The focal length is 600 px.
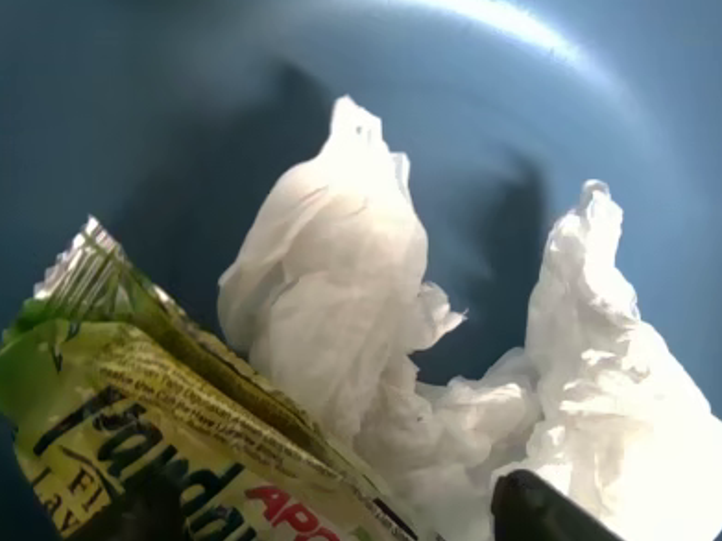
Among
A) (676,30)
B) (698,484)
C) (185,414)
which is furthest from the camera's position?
(676,30)

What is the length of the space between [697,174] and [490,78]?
0.180 ft

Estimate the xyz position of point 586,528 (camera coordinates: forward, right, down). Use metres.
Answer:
(0.072, 0.027, 0.031)

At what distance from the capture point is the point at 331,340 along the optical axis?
0.360ft

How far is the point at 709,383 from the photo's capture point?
146 mm

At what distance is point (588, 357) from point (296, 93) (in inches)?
3.62

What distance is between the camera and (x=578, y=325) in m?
0.12

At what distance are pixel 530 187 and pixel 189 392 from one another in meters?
0.11

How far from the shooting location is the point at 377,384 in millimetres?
115

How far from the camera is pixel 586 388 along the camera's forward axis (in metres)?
0.11

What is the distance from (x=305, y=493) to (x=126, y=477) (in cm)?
2.6

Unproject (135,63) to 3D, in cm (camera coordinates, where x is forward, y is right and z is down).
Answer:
(12.6, -4.8, -4.4)

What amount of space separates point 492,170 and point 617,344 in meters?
0.06

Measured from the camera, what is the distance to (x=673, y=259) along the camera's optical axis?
0.15 meters

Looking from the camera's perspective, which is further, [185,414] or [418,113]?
[418,113]

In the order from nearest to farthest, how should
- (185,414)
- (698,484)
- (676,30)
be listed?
1. (185,414)
2. (698,484)
3. (676,30)

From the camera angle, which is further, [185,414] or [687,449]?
[687,449]

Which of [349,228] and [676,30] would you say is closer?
[349,228]

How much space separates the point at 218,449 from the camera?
8.4cm

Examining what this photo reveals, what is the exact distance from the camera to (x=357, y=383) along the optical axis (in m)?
0.11

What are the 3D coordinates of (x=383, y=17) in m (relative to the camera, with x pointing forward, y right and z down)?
(0.149, 0.005, -0.062)

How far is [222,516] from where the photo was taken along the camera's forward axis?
0.09m

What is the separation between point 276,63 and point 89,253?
0.08 meters
